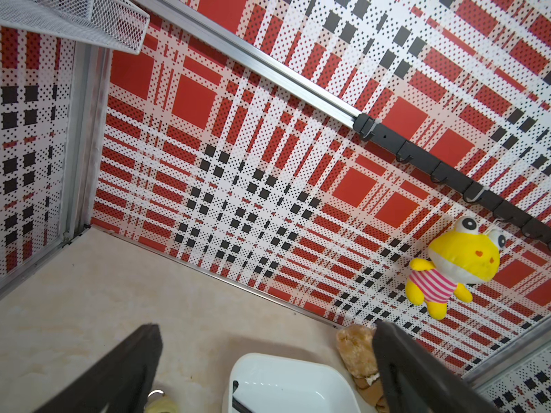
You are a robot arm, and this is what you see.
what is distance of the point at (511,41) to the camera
15.3 inches

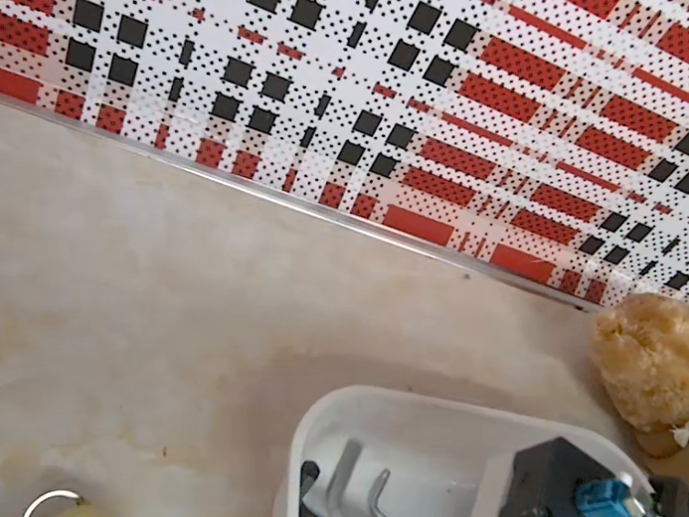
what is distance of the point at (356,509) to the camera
16.4 inches

